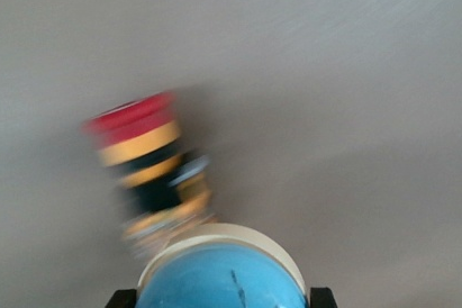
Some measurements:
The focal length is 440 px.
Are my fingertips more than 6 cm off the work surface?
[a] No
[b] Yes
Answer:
b
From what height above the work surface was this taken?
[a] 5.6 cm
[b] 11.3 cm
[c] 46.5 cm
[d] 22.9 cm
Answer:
d
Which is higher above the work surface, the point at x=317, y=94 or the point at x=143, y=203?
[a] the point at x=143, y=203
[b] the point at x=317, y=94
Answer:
a
